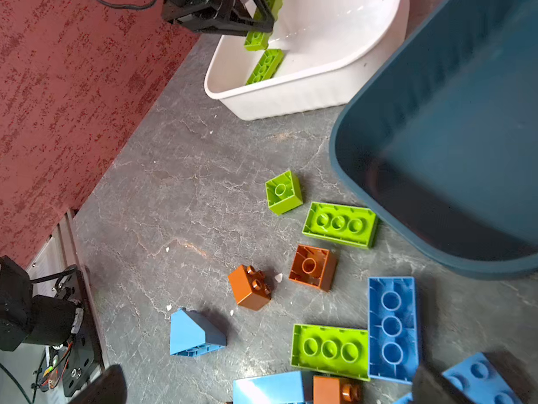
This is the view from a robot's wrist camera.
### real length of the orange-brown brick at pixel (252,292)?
4.4 centimeters

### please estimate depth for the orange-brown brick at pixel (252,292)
26.5 centimeters

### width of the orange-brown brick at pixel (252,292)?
3.1 centimeters

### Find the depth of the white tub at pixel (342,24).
37.4 centimeters

